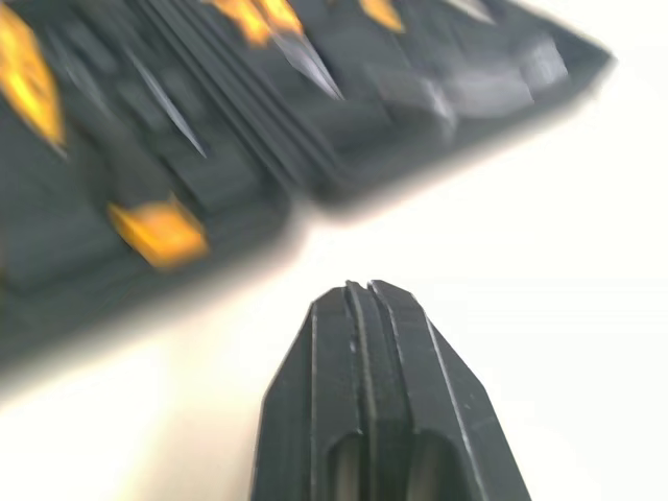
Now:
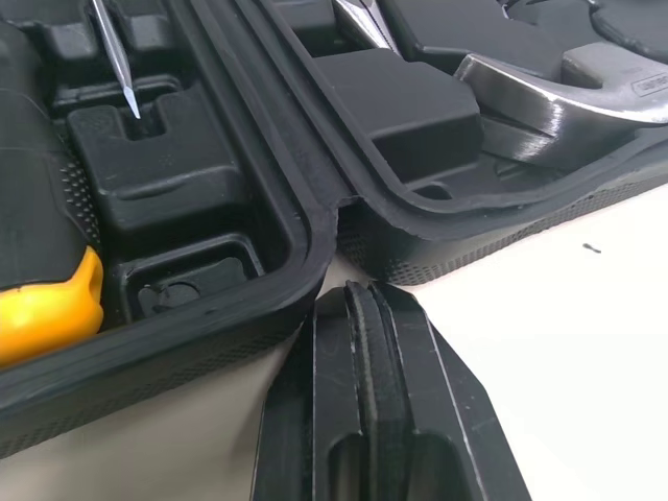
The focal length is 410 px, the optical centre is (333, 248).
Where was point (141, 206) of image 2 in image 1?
[214, 200]
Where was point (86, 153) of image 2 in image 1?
[183, 178]
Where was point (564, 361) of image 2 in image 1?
[457, 263]
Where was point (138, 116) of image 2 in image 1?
[204, 157]
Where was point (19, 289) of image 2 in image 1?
[174, 234]
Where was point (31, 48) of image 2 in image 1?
[142, 129]
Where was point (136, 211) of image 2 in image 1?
[212, 203]
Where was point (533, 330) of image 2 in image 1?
[439, 248]
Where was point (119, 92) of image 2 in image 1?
[188, 146]
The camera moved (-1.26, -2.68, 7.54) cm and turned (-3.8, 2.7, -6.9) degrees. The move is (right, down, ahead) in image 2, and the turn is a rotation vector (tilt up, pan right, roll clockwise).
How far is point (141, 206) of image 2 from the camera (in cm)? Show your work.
Same point in image 1: (214, 200)
Lens distortion: small
Without the rotation = (214, 200) rotated by (3.8, -2.7, 6.9) degrees = (200, 156)
Parallax in x = 200 - 141 = 59 px
Pixels from centre = 200 - 333 = -133 px
Depth = (focal length * move right - pixels from centre * move ahead) / parallax = (410 * (-1.26) - (-133) * 7.54) / 59 = (-516.6 - (-1002.82)) / 59 = 486.22 / 59 = 8.2 cm
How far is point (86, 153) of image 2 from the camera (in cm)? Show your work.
Same point in image 1: (183, 178)
Lens distortion: small
Without the rotation = (183, 178) rotated by (3.8, -2.7, 6.9) degrees = (170, 129)
Parallax in x = 170 - 86 = 84 px
Pixels from centre = 170 - 333 = -163 px
Depth = (focal length * move right - pixels from centre * move ahead) / parallax = (410 * (-1.26) - (-163) * 7.54) / 84 = (-516.6 - (-1229.02)) / 84 = 712.42 / 84 = 8.5 cm
